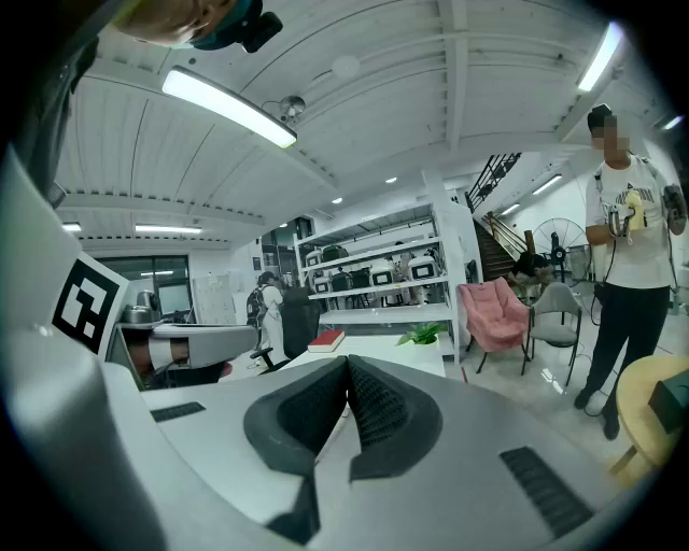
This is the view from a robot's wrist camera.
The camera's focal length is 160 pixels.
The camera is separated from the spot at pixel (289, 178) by 2.26 m.
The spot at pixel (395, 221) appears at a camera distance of 2.16 m.
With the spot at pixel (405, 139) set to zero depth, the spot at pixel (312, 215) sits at 5.44 m.
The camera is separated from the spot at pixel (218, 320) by 3.41 m.
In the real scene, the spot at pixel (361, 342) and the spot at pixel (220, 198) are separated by 3.08 m, point to point.
